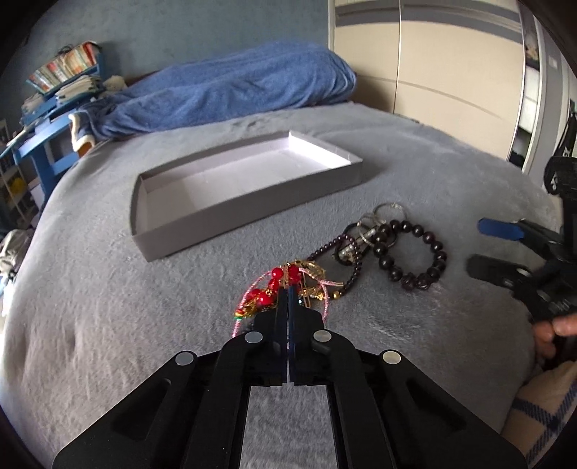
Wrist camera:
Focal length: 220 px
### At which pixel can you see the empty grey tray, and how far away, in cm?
(249, 201), 21.7 centimeters

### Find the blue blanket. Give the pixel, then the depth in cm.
(230, 90), 78.2 centimeters

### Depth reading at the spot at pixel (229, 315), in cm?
15.5 centimeters

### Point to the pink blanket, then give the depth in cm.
not in the image

